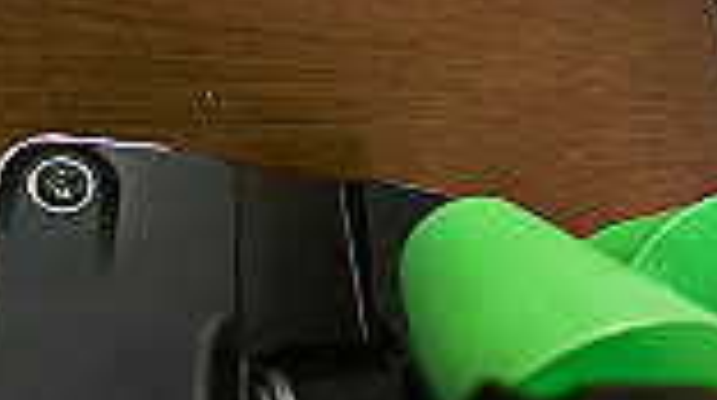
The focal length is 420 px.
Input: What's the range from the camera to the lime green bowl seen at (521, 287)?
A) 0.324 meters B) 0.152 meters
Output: B)
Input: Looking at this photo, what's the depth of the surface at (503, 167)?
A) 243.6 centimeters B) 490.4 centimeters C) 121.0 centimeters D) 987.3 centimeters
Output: C)
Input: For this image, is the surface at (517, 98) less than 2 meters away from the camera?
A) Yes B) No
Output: A)
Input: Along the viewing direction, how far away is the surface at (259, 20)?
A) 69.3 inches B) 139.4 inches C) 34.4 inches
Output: C)
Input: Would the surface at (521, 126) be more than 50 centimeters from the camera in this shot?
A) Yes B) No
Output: A)
